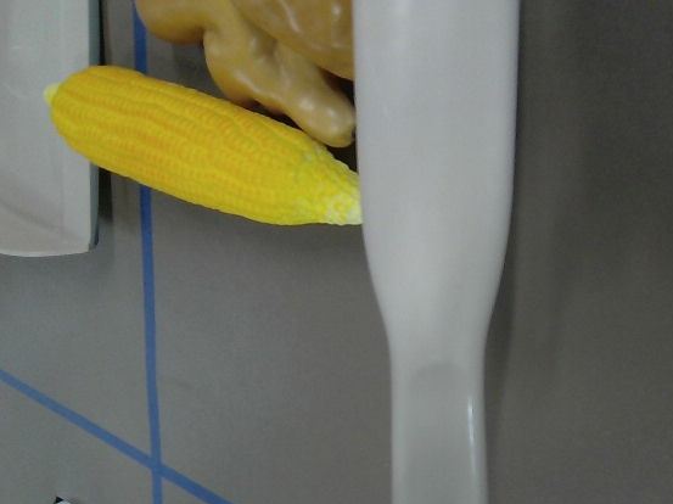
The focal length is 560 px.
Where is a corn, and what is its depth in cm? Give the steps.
Pixel: (217, 155)
Endpoints: (188, 201), (222, 100)
Size in the image = √((222 − 188)² + (201 − 100)²) = 107 px
Actual size ≈ 4.6 cm
Distance = focal length × actual size ÷ size in the image = 560 × 4.6 ÷ 107 = 24.1 cm
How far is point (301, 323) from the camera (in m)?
0.278
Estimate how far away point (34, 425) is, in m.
0.464
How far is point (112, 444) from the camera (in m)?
0.400
